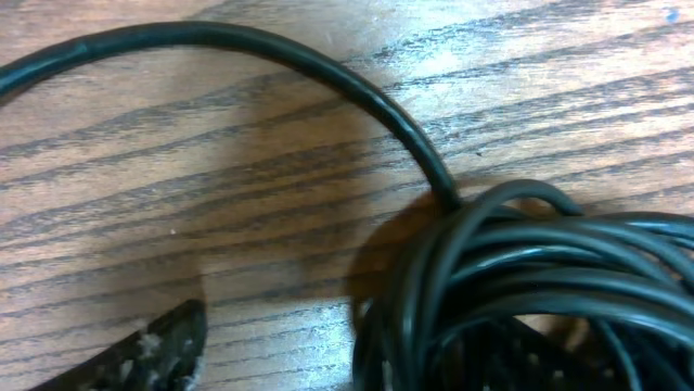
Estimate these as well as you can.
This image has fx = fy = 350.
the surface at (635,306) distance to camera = 7.4 centimetres.
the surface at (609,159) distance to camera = 9.1 centimetres.
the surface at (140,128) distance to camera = 8.6 centimetres.
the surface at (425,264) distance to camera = 7.9 centimetres.
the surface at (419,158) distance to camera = 8.8 centimetres.
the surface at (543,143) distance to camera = 8.9 centimetres.
